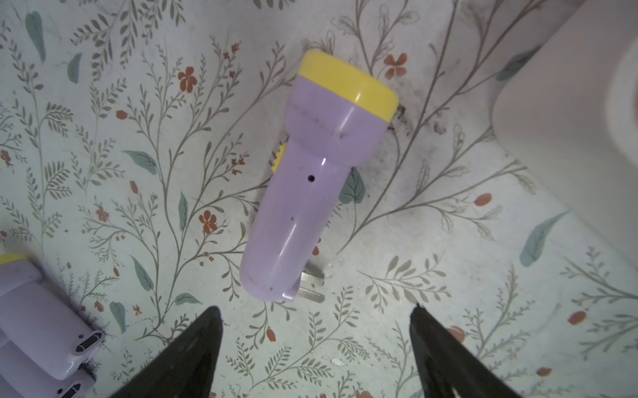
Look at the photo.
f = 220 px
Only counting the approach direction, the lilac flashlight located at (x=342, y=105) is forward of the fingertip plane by 2.6 centimeters.
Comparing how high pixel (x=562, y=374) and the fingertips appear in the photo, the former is lower.
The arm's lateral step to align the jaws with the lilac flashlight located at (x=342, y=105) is 0.9 centimeters to the right.
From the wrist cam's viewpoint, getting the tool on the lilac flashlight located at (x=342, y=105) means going up.
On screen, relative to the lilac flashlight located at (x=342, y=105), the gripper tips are lower.
